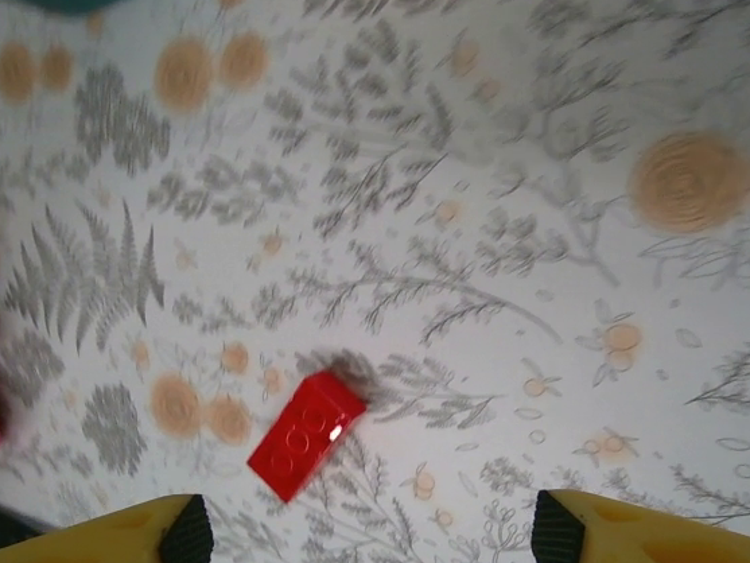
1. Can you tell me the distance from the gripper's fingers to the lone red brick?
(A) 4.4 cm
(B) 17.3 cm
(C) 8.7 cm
B
